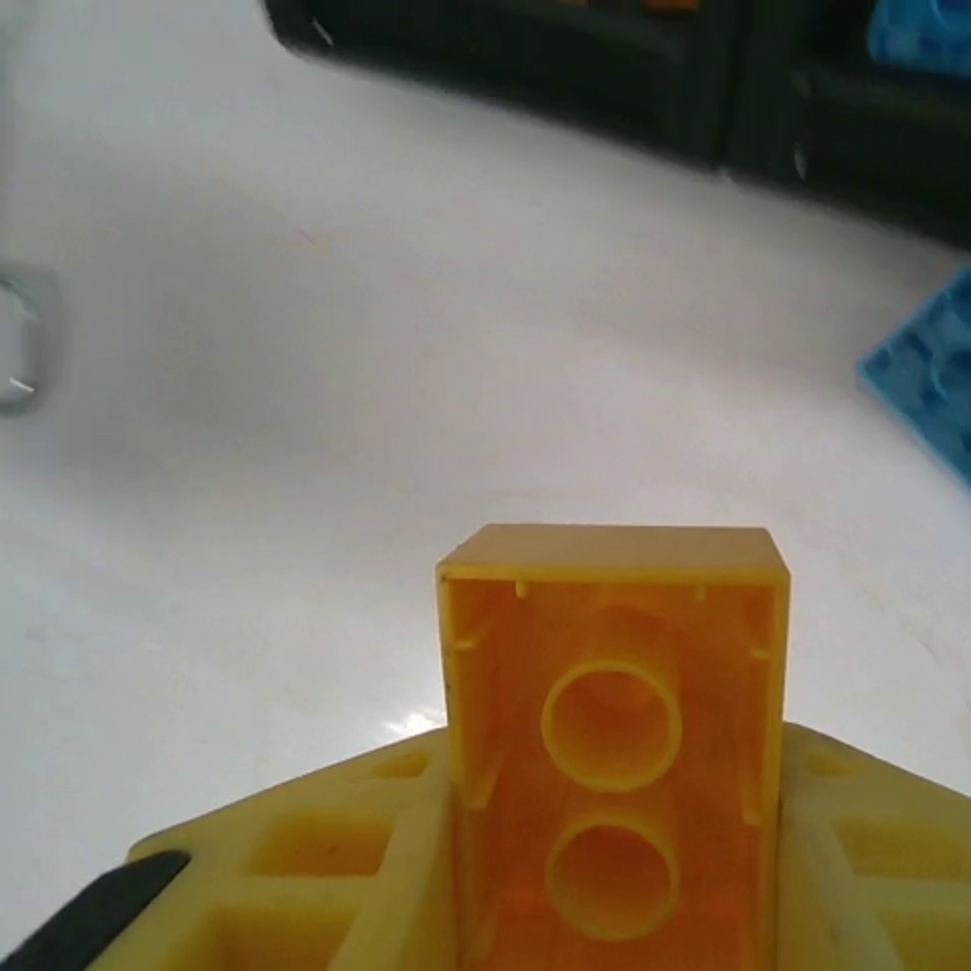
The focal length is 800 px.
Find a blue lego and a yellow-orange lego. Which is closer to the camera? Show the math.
Blue lego: at (969, 373), depth ~ 16.6 cm
Yellow-orange lego: at (615, 652), depth ~ 7.3 cm
Compare the depths: 7.3 < 16.6
Closer: yellow-orange lego
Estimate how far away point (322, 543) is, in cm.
23.2
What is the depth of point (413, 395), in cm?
22.3
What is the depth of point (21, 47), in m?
0.26
